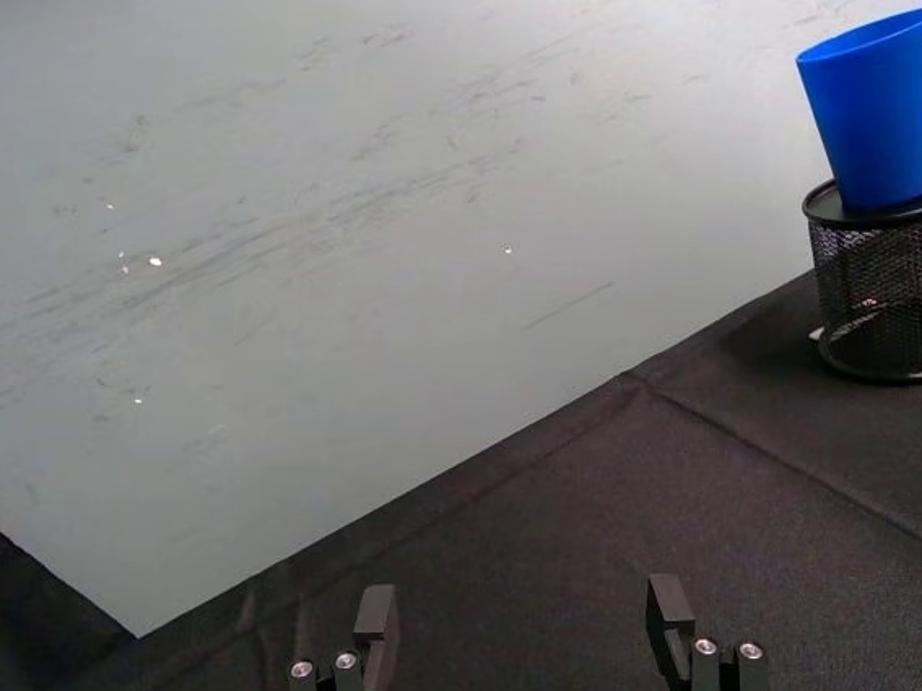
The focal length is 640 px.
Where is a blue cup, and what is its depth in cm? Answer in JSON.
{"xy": [872, 78], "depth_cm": 29.6}
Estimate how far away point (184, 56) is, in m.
0.558
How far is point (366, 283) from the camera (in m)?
0.667
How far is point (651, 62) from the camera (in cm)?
68.5
